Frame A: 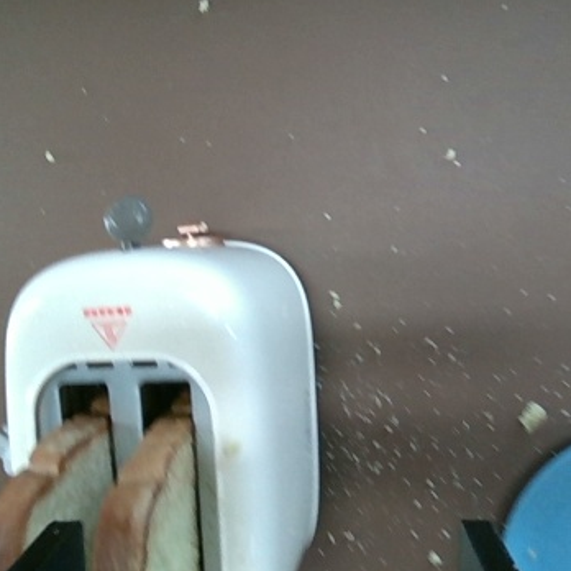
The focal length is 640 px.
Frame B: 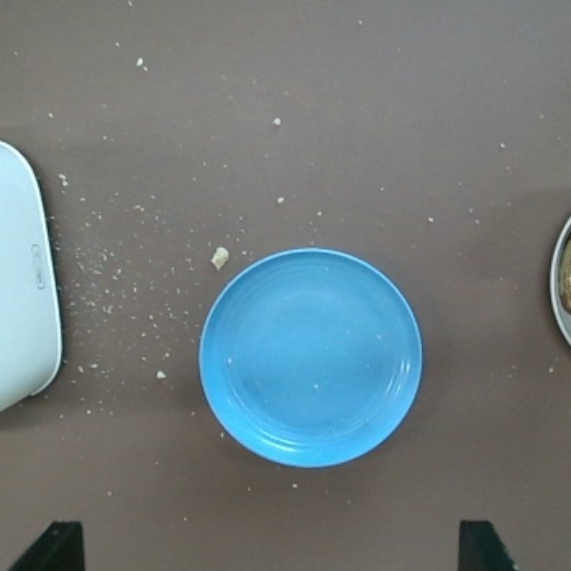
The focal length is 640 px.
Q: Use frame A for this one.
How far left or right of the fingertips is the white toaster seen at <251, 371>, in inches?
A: Left: 0.7 inches.
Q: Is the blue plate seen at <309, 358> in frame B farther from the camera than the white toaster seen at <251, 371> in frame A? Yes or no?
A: Yes.
